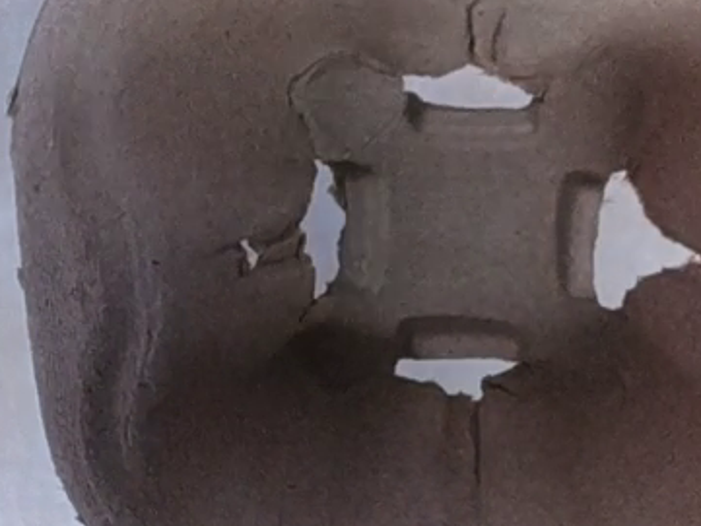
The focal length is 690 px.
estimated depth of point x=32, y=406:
8.9 in
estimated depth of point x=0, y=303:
8.9 in
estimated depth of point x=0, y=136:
8.9 in
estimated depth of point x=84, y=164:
2.9 in
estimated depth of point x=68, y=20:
2.7 in
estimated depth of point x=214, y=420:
3.6 in
